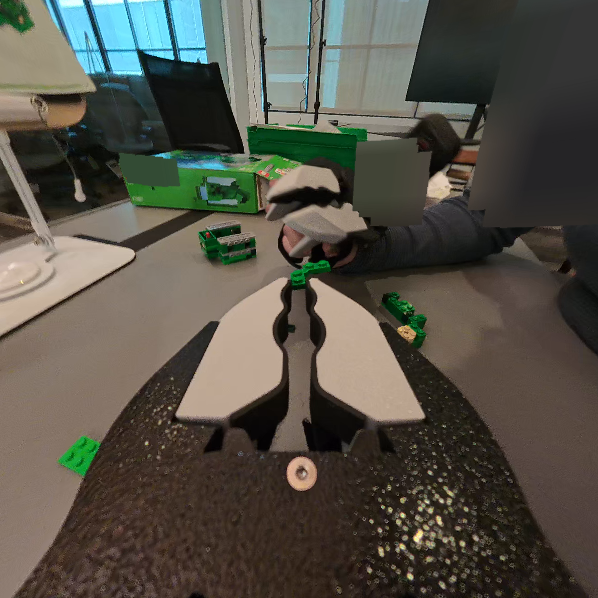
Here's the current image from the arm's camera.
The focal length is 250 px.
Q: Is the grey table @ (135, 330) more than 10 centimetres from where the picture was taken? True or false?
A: true
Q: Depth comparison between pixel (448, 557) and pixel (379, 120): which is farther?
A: pixel (379, 120)
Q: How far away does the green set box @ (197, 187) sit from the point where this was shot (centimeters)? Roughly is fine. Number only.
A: 48
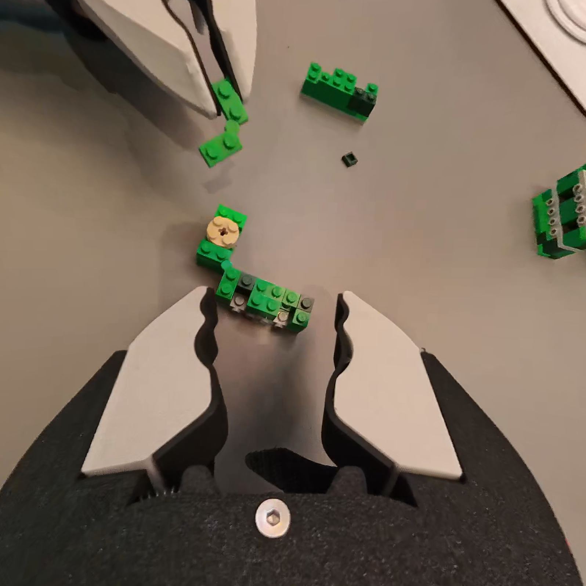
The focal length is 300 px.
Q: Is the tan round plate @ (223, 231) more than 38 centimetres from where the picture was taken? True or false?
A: false
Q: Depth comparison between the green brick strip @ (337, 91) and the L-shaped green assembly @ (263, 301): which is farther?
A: green brick strip
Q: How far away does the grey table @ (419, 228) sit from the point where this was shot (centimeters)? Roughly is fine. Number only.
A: 21
